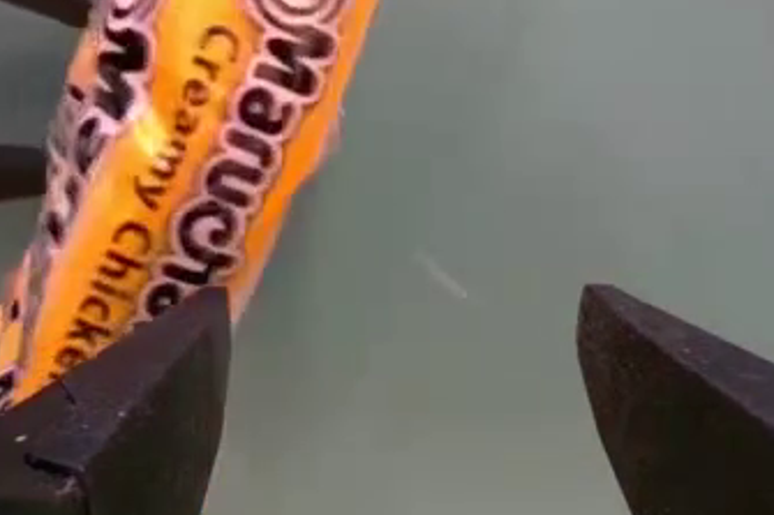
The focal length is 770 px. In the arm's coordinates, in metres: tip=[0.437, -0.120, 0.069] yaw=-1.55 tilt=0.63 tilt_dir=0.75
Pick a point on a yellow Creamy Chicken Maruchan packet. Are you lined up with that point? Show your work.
Yellow Creamy Chicken Maruchan packet: pixel (206, 88)
Where the gripper would land if lowered vertically: (535, 317)
Gap right in the image ~ -0.028 m
Gap up in the image ~ 0.036 m
Image right, in the arm's axes = (cos(yaw), sin(yaw)) = (cos(-1.55), sin(-1.55)) = (0.021, -1.000)
Image up, in the arm's axes = (-sin(yaw), cos(yaw)) = (1.000, 0.021)
Move = gap right * image right + gap up * image up = -0.028 * (0.021, -1.000) + 0.036 * (1.000, 0.021) = (0.035, 0.029) m
Goal = tip + move = (0.437, -0.120) + (0.035, 0.029) = (0.472, -0.091) m
Distance to move = sqrt(0.035**2 + 0.029**2) = 0.045 m
Lined up (within 0.02 m)? 0.045 >= 0.02, so no
